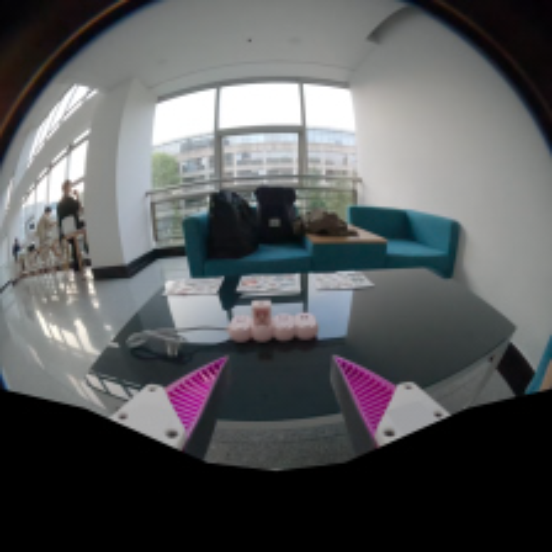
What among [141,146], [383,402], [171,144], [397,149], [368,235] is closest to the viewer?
[383,402]

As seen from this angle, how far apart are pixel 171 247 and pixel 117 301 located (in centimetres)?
148.2

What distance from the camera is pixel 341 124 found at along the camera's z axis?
2.560 metres

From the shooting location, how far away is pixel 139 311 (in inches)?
22.40

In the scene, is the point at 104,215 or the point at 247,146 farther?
the point at 247,146

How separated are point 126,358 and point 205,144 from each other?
3222mm

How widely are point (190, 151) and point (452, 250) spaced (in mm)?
3420

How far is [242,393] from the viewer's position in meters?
0.315

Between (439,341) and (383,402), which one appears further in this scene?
(439,341)

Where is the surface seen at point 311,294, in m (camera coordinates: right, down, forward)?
(0.108, 0.058, 0.653)

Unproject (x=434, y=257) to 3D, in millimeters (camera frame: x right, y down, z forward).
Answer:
(1053, -118, 1142)

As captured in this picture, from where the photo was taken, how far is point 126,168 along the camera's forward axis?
204.5 cm

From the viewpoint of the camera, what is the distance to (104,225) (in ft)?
6.717

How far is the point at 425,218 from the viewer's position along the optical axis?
1.369 meters

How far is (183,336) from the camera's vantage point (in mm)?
463

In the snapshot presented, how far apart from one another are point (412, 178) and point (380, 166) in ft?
2.187

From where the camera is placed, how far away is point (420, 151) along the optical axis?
4.278 feet

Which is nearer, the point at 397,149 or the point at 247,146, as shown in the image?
the point at 397,149

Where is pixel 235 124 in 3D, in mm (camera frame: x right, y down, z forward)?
(-610, -2232, 2571)

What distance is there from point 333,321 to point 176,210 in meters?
3.161

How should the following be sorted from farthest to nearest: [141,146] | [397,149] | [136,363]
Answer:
1. [141,146]
2. [397,149]
3. [136,363]

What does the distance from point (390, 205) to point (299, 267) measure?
1.613m

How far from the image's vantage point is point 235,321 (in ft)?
1.535
